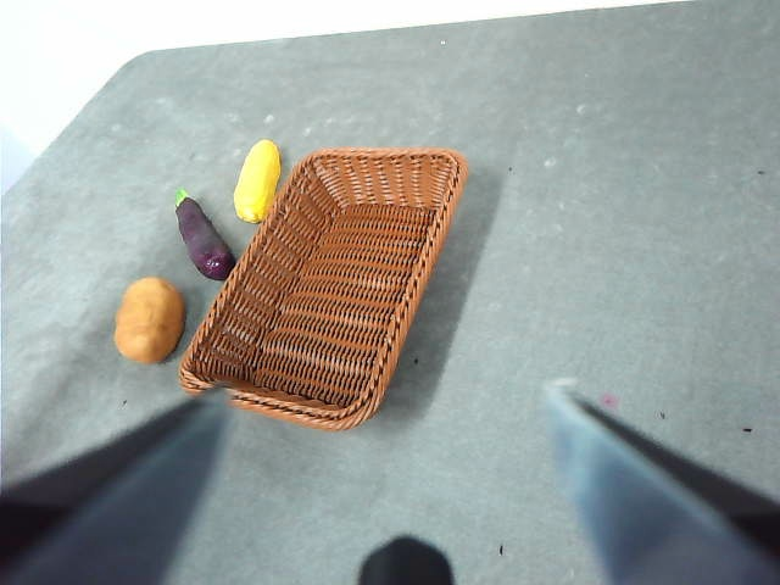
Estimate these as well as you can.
Distance from the jaw tips to the wicker basket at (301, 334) along the approach axis? Roughly is fine. Don't use digits. Thirty-seven centimetres.
How far do I need to slide sideways to line up with the wicker basket? Roughly is fine. Don't use digits. Left by nine centimetres.
